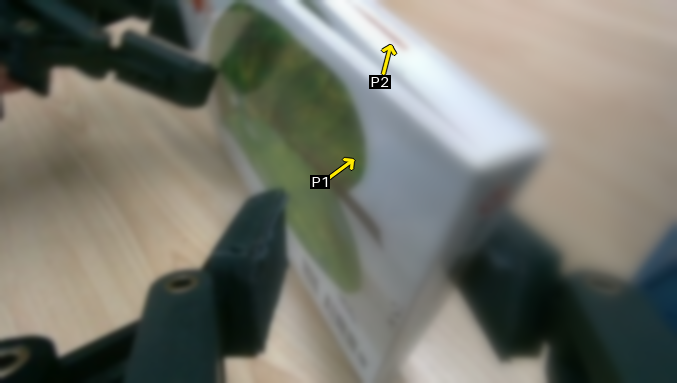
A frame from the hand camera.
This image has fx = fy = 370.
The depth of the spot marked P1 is 3 inches.
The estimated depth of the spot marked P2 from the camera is 3 inches.
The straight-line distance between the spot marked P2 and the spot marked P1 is 1 inch.
